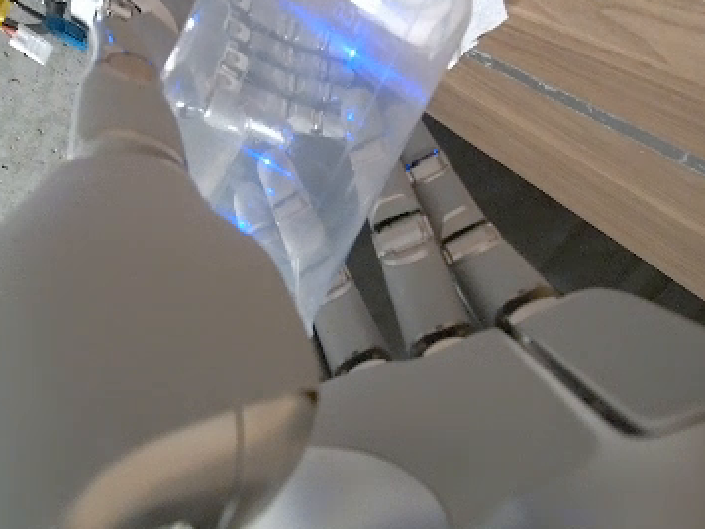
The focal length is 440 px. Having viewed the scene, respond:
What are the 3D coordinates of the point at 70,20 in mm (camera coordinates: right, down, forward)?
(-178, -141, 257)

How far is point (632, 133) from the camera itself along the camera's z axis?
0.30 m

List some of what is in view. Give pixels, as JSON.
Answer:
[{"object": "cup", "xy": [315, 54]}]

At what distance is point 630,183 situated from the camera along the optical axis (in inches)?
14.47

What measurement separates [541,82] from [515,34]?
46 mm

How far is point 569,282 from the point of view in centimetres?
54.5

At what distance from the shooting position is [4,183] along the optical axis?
0.78 m

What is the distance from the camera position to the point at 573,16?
0.24m

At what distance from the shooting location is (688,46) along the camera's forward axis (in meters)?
0.20

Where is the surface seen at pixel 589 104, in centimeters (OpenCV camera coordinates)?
(15.2, -9.7, 30.8)

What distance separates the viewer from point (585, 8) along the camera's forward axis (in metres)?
0.23

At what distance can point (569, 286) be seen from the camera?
54.4 cm
